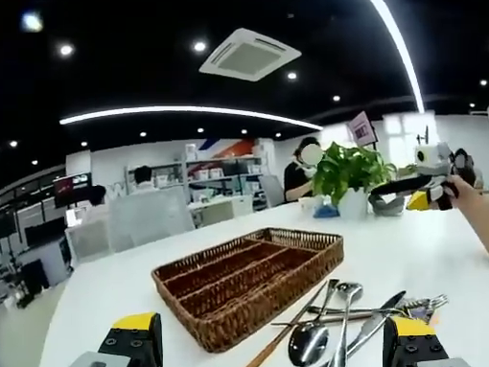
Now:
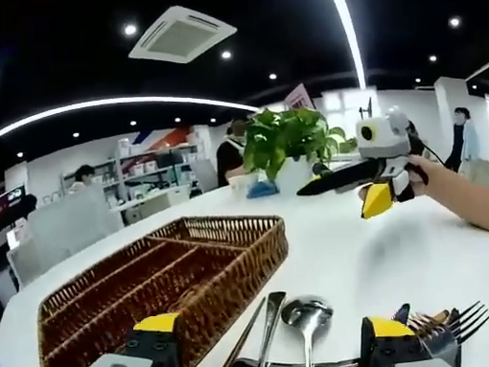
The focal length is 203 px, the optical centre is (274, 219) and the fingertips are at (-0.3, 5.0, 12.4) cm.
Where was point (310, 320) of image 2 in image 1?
[352, 290]
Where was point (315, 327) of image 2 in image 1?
[355, 292]
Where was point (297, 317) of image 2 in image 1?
[345, 288]
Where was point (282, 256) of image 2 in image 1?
[339, 261]
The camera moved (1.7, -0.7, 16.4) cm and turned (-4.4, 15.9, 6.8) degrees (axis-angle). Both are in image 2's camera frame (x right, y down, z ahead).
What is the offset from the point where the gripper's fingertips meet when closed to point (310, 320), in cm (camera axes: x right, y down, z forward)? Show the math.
Match in image 1: (352, 290)
Lens distortion: large, but it mostly cancels out here
Without the rotation = (352, 290) rotated by (4.4, -15.9, -6.8) degrees = (297, 263)
Shift in y = 263 − 320 = -57 px
Pixels from centre = 263 − 219 = 44 px
Depth = (focal length × move down − pixels from centre × move ahead) ÷ shift = (203 × (-0.7) − 44 × 16.4) ÷ (-57) = (-142.1 − 721.6) ÷ (-57) = -863.7 ÷ (-57) = 15.2 cm
Right of the camera ≈ 3.0 cm
Down from the camera ≈ 8.4 cm
From the fingertips = (right, down, depth) − fingertips = (3.0, 8.4, 15.2) − (-0.3, 5.0, 12.4) = (3.3, 3.4, 2.8) cm
Between the fingers? no
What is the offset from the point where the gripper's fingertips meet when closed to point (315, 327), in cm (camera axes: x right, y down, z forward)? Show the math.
Match in image 1: (355, 292)
Lens distortion: large, but it mostly cancels out here
Without the rotation = (355, 292) rotated by (4.4, -15.9, -6.8) degrees = (300, 264)
Shift in y = 264 − 327 = -63 px
Pixels from centre = 264 − 219 = 45 px
Depth = (focal length × move down − pixels from centre × move ahead) ÷ shift = (203 × (-0.7) − 45 × 16.4) ÷ (-63) = (-142.1 − 738) ÷ (-63) = -880.1 ÷ (-63) = 14.0 cm
Right of the camera ≈ 3.2 cm
Down from the camera ≈ 8.4 cm
From the fingertips = (right, down, depth) − fingertips = (3.2, 8.4, 14.0) − (-0.3, 5.0, 12.4) = (3.5, 3.4, 1.6) cm
Between the fingers? no
